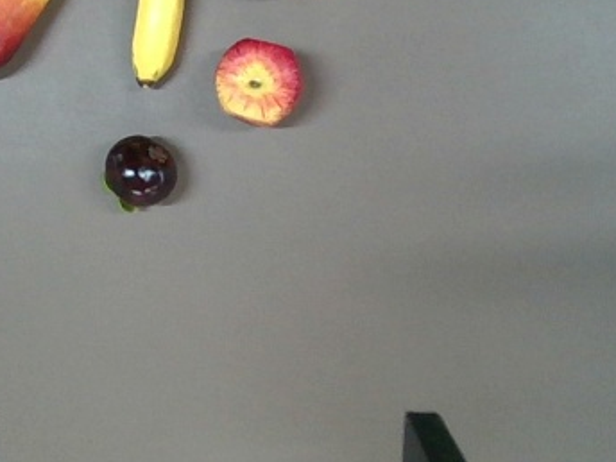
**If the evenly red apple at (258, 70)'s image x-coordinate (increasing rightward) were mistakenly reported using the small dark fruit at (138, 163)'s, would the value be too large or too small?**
too small

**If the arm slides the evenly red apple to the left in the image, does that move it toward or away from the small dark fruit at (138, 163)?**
toward

